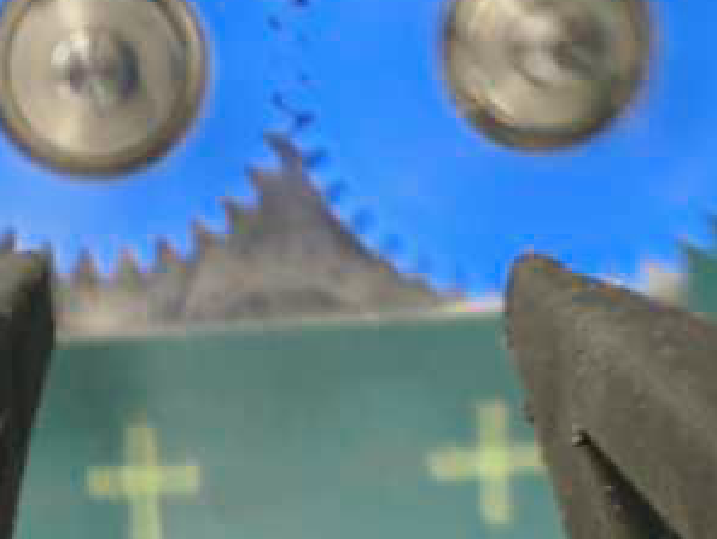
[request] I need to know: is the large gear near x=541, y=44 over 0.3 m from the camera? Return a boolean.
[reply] false
